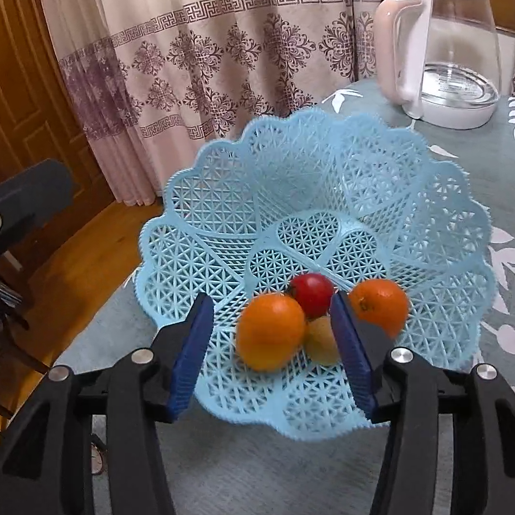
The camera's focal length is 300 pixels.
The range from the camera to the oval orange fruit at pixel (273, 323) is 14 cm.
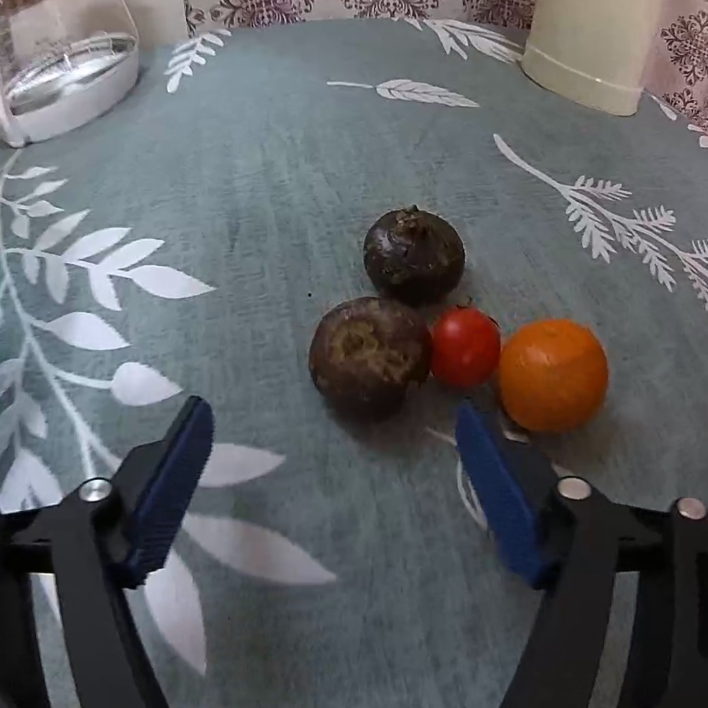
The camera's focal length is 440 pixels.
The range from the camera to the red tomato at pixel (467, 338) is 14 cm.
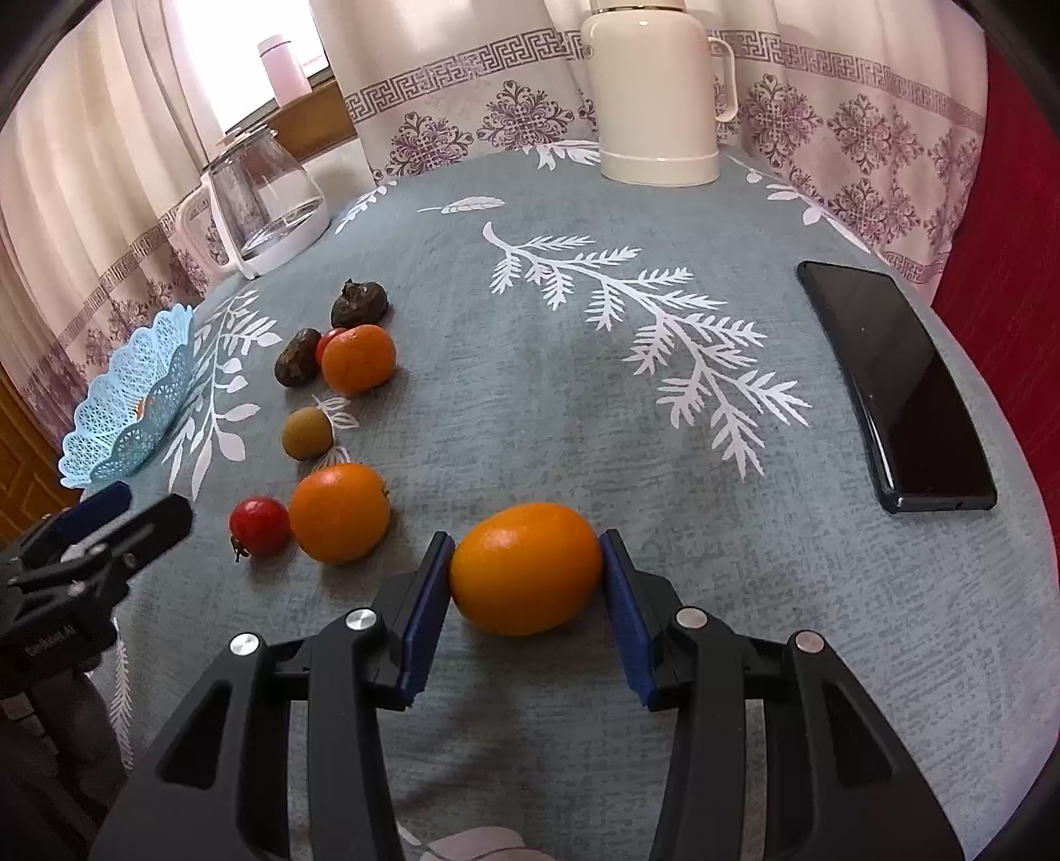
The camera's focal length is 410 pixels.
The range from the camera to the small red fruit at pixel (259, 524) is 15 cm.
